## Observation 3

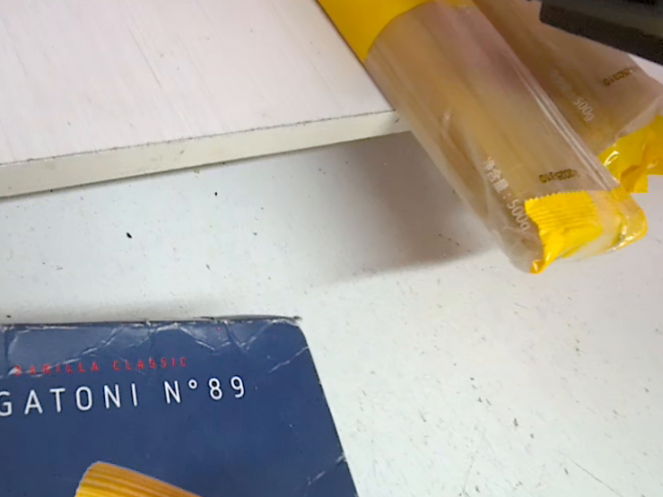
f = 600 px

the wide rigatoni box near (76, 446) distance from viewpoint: 14.7 centimetres.
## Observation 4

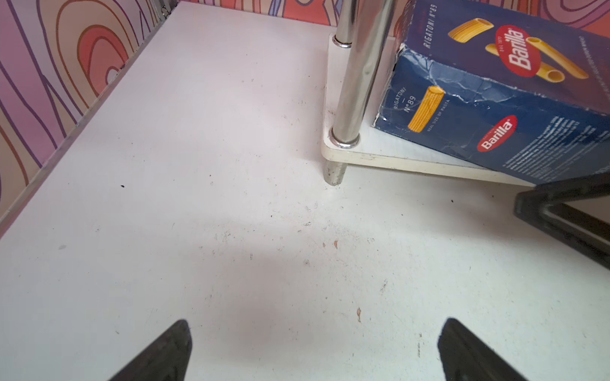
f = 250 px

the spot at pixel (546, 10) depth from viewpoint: 44.9 centimetres.
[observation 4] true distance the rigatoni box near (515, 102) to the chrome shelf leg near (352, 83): 12.2 centimetres.
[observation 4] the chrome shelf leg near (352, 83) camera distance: 18.6 centimetres.
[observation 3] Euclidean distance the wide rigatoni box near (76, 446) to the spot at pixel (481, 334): 24.4 centimetres.
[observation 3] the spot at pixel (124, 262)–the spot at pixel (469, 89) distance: 17.0 centimetres.
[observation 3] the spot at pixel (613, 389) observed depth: 37.0 centimetres.
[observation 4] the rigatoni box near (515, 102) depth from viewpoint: 18.1 centimetres.
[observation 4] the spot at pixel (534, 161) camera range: 20.8 centimetres.
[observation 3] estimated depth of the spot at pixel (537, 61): 35.3 centimetres.
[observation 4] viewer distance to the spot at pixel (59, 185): 26.4 centimetres.
